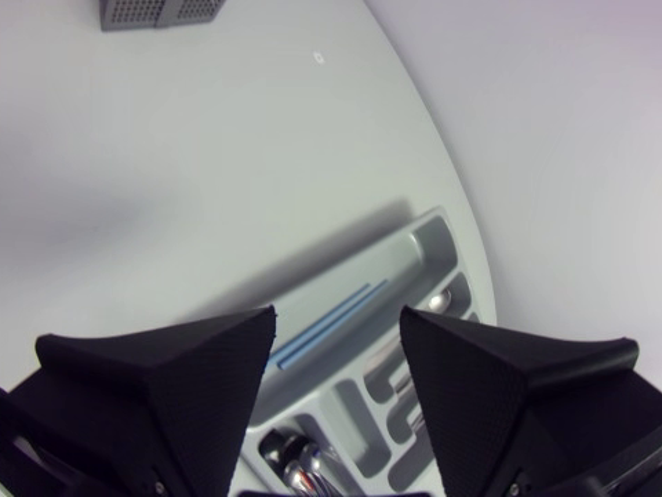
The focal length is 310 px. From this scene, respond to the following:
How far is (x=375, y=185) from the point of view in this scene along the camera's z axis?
413 millimetres

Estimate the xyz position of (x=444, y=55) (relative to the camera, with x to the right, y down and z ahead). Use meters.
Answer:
(0.231, -0.391, 0.522)

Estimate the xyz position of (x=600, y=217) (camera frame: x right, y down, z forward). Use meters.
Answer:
(0.513, -0.052, 0.432)

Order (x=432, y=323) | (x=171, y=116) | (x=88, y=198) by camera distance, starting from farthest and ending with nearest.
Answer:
1. (x=171, y=116)
2. (x=88, y=198)
3. (x=432, y=323)

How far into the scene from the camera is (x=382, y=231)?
40.2cm

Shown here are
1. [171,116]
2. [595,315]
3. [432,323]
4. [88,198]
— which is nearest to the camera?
[432,323]

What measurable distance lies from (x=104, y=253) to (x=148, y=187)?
6.7cm

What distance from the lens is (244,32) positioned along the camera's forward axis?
32.1 cm

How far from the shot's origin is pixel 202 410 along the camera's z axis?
0.215 ft

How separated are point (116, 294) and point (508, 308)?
743mm

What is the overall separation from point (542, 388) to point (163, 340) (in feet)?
0.263

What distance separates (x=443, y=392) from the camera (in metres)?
0.081

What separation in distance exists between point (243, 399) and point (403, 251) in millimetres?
354

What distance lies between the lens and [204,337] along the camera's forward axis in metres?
0.070

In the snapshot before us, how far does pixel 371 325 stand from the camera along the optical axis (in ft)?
1.071

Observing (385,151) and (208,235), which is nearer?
(208,235)

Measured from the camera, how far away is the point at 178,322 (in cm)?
22.4

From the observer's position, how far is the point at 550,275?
549 millimetres

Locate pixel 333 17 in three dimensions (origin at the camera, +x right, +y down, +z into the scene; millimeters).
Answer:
(0, -415, 454)

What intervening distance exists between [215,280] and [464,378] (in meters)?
0.225

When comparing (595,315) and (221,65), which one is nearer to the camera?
(221,65)

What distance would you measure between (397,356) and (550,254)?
1.411 feet

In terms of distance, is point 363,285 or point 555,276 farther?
point 555,276
